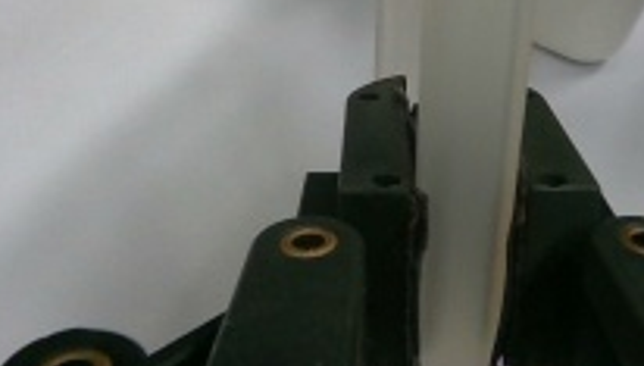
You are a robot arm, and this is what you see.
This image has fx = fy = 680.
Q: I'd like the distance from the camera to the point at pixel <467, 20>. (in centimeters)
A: I'd say 6.5 cm.
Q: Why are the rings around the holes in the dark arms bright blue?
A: They aren't blue; the rings are a brass or gold colour.
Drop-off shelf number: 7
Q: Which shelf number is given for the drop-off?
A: The drop-off shelf number is 7.
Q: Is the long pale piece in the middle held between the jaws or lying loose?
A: Held between the jaws
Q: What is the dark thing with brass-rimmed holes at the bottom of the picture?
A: A robot gripper
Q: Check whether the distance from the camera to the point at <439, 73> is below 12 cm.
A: yes
